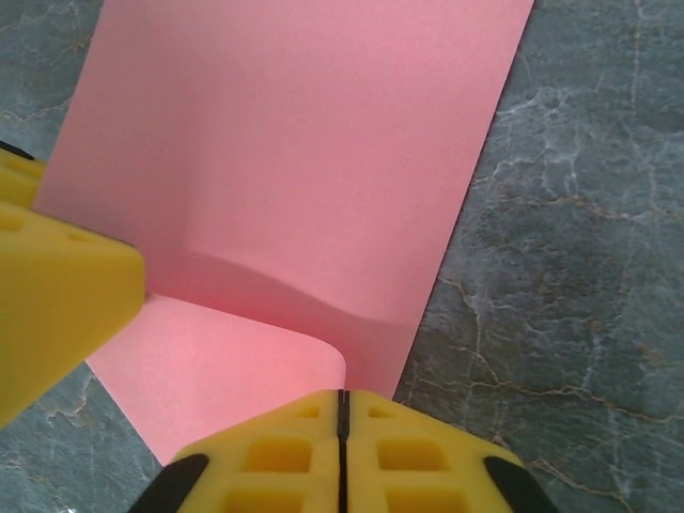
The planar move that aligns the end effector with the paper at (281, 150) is 0.017 metres to the left and 0.049 metres up.
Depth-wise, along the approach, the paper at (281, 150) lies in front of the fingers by 0.042 metres.
